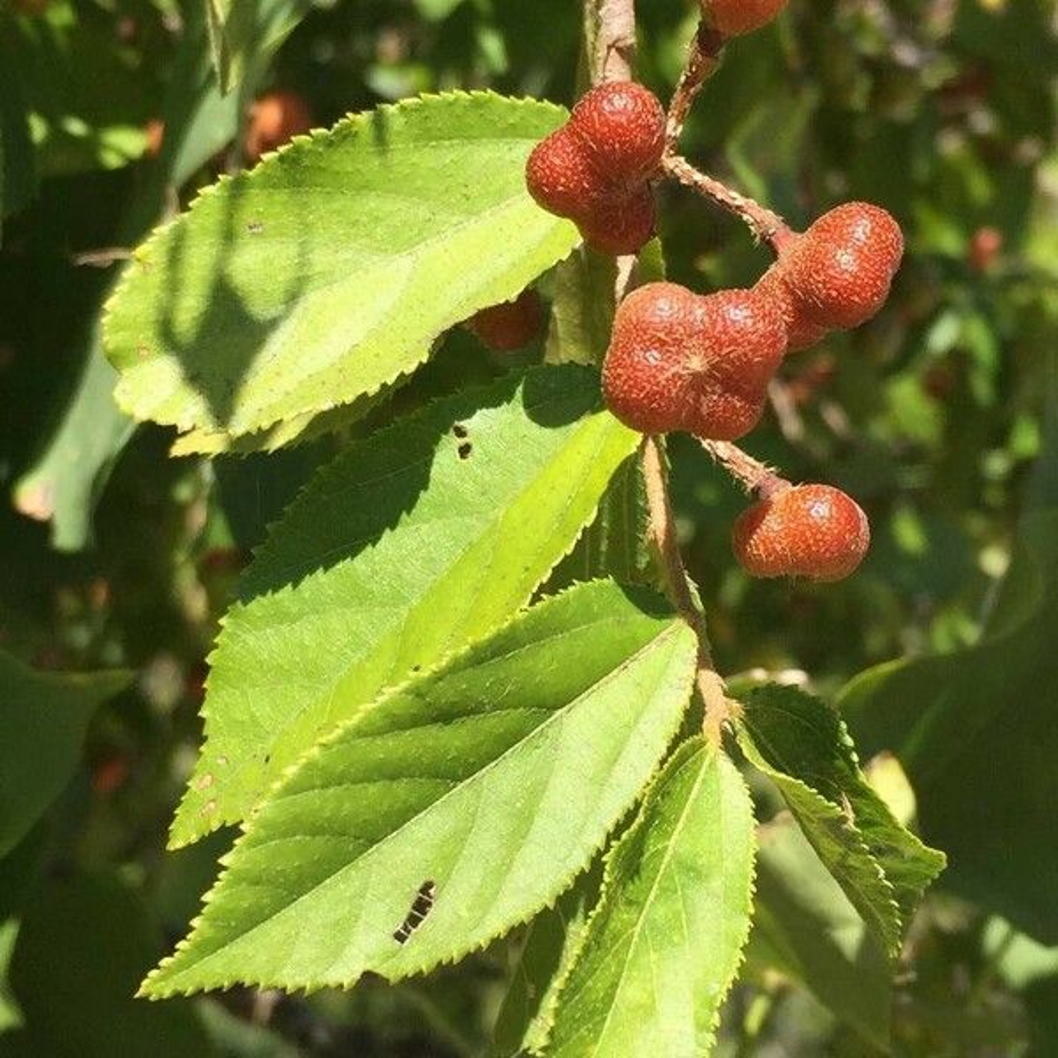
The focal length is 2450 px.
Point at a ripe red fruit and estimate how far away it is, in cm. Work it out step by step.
Pixel: (692, 360)
Edges: (603, 374), (785, 346)
Apparent size = sqrt((785 - 603)^2 + (374 - 346)^2) = 184 px
Actual size ≈ 1.5 cm
Depth = focal length * actual size / apparent size = 2450 * 1.5 / 184 = 20.0 cm
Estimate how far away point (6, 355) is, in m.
0.28
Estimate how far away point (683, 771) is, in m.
0.21
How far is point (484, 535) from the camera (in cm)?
21.1
